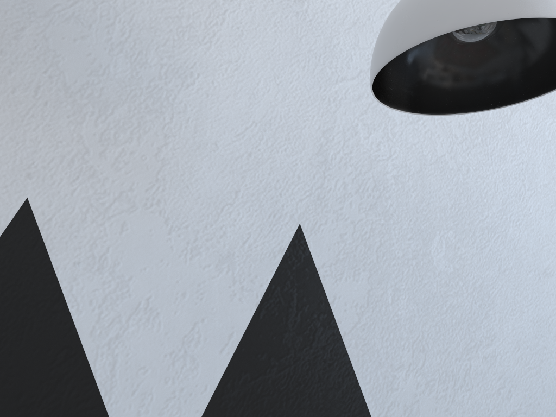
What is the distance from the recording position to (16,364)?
1.64 feet

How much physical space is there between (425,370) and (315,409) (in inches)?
6.6

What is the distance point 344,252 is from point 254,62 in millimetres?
278

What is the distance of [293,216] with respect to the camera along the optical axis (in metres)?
0.62

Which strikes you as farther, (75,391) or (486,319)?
(486,319)

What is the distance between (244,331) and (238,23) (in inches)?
15.7

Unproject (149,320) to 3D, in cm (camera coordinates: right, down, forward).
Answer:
(-15, 12, 55)

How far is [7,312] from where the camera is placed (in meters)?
0.50

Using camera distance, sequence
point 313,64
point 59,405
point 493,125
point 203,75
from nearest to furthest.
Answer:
point 59,405
point 203,75
point 313,64
point 493,125

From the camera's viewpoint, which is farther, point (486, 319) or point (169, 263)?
point (486, 319)

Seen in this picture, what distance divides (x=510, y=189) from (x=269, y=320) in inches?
17.3

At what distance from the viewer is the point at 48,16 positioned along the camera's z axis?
0.56m

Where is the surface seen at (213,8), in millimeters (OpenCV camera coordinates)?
(-84, -266, 630)

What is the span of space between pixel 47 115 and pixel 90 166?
0.24ft

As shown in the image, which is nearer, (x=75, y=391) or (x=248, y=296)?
(x=75, y=391)

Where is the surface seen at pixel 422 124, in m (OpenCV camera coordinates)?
(0.21, -0.13, 0.72)

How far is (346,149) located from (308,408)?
34 cm

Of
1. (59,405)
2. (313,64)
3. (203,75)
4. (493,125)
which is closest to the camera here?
(59,405)

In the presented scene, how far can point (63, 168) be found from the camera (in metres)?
0.54

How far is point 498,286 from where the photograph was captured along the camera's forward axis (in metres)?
0.72

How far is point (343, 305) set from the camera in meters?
0.63

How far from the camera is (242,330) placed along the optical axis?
1.91 ft

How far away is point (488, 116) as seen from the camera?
2.49ft
